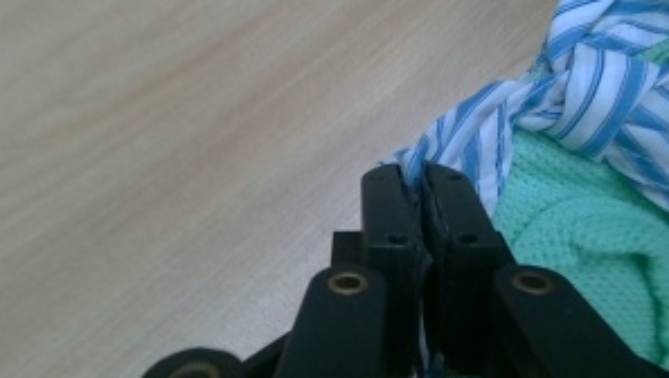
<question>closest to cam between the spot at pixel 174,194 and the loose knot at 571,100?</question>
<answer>the loose knot at 571,100</answer>
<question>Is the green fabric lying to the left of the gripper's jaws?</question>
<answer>No, to the right</answer>
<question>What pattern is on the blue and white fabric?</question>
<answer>Stripes</answer>
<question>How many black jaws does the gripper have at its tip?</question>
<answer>The gripper has two black jaws at its tip.</answer>
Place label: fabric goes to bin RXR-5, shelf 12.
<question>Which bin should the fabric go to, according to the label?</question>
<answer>The fabric should go to bin RXR-5.</answer>
